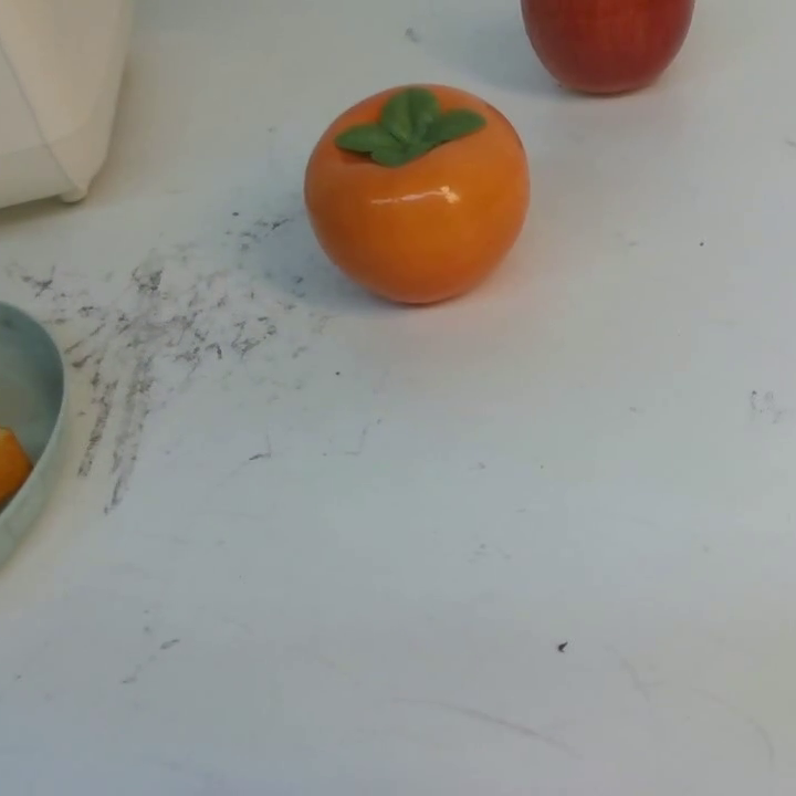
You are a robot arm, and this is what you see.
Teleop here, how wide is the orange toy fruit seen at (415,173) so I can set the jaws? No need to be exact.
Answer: Just about 8 centimetres.
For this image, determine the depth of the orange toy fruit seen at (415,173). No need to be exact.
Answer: Its depth is about 34 centimetres.
